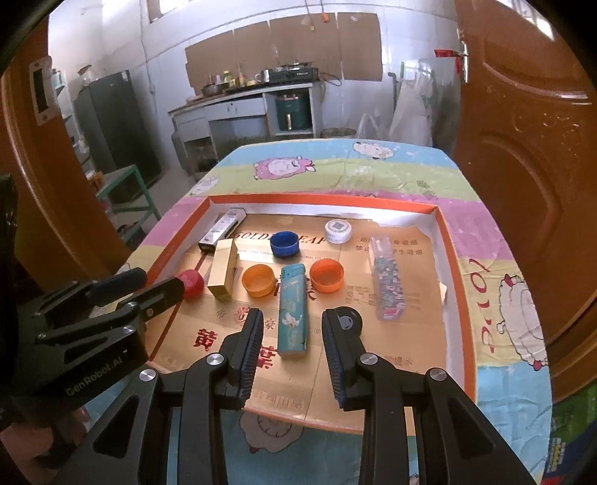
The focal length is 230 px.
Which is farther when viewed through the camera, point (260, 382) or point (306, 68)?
point (306, 68)

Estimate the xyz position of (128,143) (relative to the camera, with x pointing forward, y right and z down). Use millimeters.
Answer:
(1830, -1836, -1239)

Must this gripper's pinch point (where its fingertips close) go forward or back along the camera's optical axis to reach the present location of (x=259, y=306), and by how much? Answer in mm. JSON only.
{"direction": "forward", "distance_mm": 71}

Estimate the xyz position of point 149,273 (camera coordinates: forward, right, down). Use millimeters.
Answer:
(210, -155, 19)

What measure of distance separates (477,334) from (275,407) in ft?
0.592

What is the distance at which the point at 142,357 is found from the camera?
0.084m

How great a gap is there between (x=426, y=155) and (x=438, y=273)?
1.178 feet

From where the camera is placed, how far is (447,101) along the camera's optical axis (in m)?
0.957

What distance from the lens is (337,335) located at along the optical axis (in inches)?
3.77

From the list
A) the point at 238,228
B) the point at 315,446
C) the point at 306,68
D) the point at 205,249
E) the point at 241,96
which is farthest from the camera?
the point at 241,96

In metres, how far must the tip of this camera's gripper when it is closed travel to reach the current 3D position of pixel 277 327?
0.062

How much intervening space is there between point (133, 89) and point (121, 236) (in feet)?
6.056

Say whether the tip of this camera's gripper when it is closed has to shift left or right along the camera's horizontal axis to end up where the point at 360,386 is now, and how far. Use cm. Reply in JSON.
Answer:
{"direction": "right", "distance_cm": 2.2}

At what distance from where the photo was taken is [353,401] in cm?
6.6

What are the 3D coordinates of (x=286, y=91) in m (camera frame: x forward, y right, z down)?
(1.330, -0.055, -1.163)

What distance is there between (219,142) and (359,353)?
2.009 m

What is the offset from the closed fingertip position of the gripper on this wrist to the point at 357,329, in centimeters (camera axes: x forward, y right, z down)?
(3.3, 4.6, 1.9)

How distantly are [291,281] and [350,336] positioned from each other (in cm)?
10.7

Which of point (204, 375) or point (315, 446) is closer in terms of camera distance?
point (204, 375)

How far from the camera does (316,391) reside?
0.145 meters

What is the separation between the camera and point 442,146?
1120 mm

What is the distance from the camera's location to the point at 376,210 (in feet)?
0.829

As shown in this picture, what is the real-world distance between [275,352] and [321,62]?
81.74 inches

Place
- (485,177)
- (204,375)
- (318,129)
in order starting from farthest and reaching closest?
(318,129) > (485,177) > (204,375)

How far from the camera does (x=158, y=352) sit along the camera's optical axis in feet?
0.578

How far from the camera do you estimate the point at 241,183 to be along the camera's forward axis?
386 millimetres

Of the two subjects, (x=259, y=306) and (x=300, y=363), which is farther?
(x=259, y=306)
